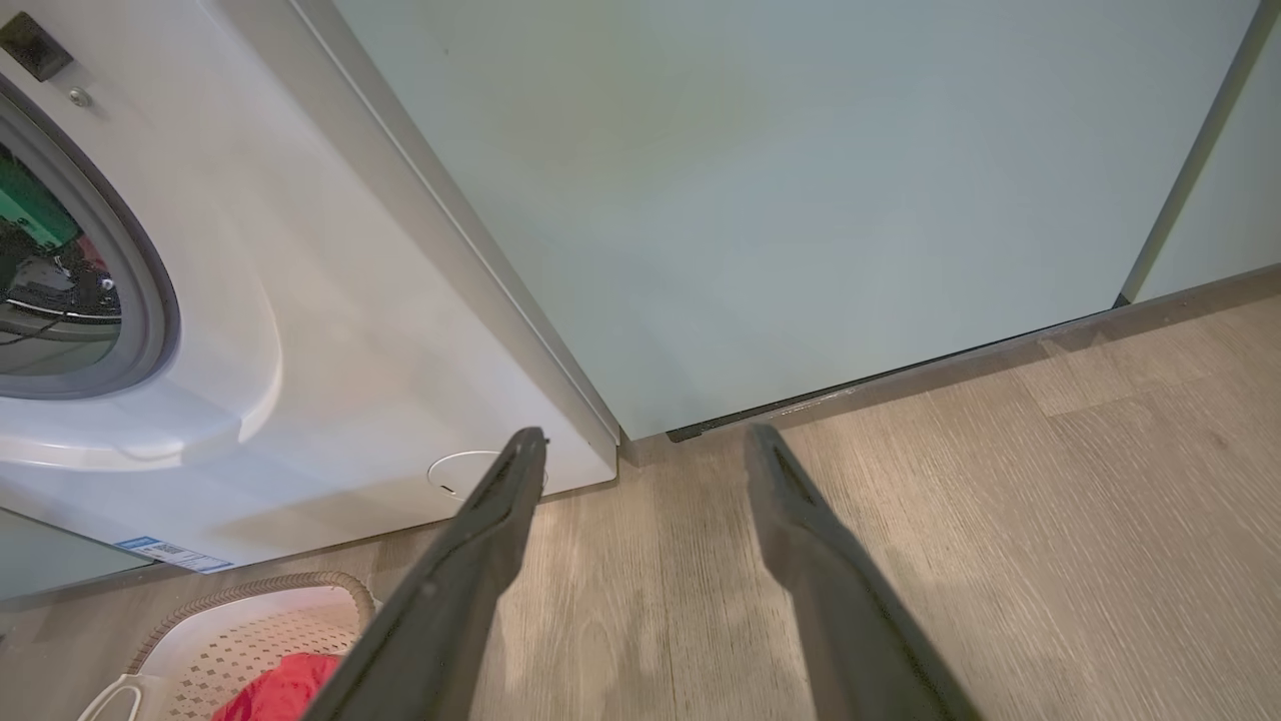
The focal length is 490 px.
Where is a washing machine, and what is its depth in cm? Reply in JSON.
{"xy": [331, 329], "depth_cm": 30.7}
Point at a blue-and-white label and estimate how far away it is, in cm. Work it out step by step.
Pixel: (165, 550)
Opposite edges: (127, 540), (224, 569)
Size in pixels = sqrt((224 - 127)**2 + (569 - 540)**2) = 101 px
True size ~ 11.4 cm
Depth = focal length * true size / size in pixels = 490 * 11.4 / 101 = 55.3 cm
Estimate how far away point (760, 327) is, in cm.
35.3
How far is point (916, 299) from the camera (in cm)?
34.9
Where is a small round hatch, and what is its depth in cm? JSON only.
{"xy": [461, 472], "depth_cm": 46.4}
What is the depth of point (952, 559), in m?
0.386
